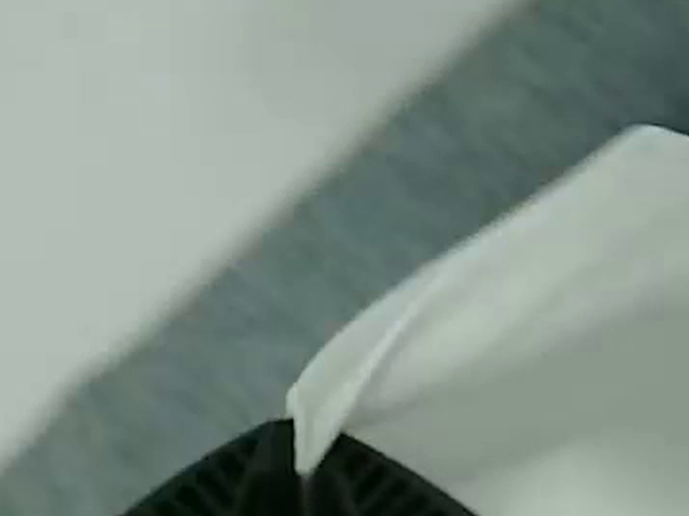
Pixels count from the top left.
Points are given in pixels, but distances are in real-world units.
Distance (the point at (161, 279), the point at (159, 97)) ... 0.086 metres
sensor-to-point at (161, 279) distance ... 0.379 metres
sensor-to-point at (462, 91) distance ... 0.344 metres
Euclidean the point at (305, 344)–the point at (593, 37) ... 0.157 metres
